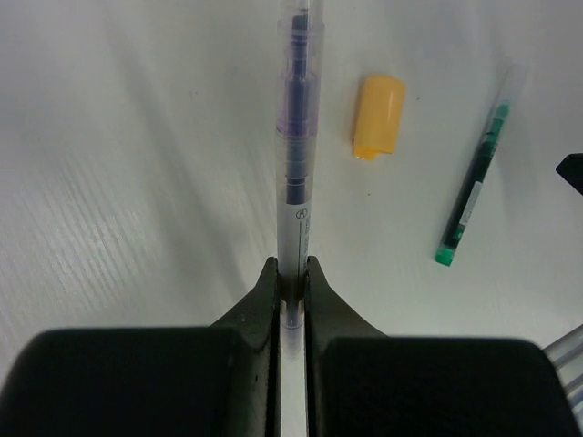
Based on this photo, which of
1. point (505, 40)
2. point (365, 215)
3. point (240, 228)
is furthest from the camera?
point (505, 40)

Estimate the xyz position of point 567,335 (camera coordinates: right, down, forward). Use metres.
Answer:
(0.227, 0.097, 0.297)

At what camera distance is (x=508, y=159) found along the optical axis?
0.25 metres

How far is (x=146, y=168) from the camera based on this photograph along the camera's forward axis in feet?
0.55

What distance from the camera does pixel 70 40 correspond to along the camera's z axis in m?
0.15

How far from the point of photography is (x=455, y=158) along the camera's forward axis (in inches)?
9.11

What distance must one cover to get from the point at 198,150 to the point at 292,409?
123 millimetres

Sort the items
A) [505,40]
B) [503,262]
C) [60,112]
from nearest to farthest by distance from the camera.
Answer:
[60,112]
[505,40]
[503,262]

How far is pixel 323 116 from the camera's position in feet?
0.64

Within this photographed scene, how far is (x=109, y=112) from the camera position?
0.16 meters

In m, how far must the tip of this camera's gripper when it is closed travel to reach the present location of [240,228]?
0.05

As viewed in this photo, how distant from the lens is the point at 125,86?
160mm

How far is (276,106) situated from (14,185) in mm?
123

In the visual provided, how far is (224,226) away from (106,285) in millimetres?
62

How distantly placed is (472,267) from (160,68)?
0.23m

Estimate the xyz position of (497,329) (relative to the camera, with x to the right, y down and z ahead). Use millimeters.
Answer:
(151, 82, 266)

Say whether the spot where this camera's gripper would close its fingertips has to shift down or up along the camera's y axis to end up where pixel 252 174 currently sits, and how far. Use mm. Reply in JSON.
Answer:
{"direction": "up", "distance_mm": 42}

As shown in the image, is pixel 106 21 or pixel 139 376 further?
pixel 106 21

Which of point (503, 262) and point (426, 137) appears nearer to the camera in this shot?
point (426, 137)

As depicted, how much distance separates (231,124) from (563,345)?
32.1 cm

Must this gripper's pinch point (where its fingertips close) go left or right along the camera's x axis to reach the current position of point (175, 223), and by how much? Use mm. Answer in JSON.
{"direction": "left", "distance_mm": 58}

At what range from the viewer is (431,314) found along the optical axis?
0.24m

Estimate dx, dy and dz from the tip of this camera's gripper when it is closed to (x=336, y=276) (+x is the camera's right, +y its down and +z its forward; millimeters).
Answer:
(25, 14, 62)

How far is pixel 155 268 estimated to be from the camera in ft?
0.57

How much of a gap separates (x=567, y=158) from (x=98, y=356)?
224 millimetres

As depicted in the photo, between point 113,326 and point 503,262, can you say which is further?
point 503,262

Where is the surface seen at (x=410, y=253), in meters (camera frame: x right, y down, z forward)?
(0.073, 0.021, 0.228)
